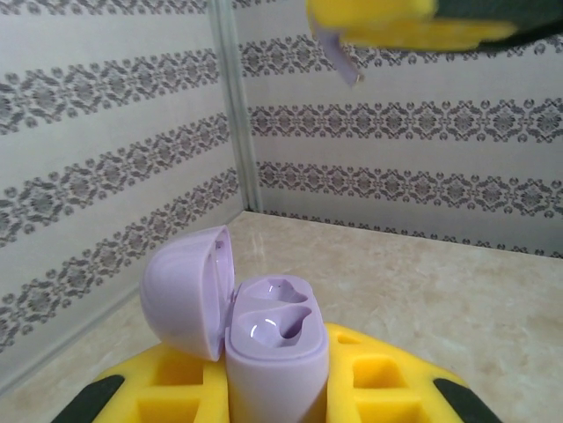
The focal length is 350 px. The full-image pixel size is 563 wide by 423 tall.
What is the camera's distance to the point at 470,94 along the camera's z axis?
574 mm

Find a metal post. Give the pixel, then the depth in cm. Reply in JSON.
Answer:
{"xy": [233, 115], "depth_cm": 81.2}

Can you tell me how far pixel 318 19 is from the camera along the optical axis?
113 mm

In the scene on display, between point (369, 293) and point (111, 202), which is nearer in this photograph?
point (369, 293)

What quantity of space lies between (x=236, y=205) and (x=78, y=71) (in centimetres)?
46.2

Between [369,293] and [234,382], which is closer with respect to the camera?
[234,382]

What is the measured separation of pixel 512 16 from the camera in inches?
3.60

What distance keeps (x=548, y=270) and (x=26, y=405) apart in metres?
0.755

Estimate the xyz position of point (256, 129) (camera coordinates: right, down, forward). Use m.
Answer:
(-0.046, -0.202, 0.823)

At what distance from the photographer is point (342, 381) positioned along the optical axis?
6.2 centimetres

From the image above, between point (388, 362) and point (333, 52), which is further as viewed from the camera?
point (333, 52)

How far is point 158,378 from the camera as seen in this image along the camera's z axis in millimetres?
66

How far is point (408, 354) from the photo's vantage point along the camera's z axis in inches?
2.77

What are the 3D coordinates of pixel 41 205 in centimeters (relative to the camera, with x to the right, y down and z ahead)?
(-33.5, -1.2, 49.0)

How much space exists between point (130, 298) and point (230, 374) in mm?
625

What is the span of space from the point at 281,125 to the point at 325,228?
253mm

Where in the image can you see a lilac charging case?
(274, 345)

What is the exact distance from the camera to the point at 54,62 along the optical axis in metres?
0.480

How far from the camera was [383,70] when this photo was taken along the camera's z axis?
0.626 m
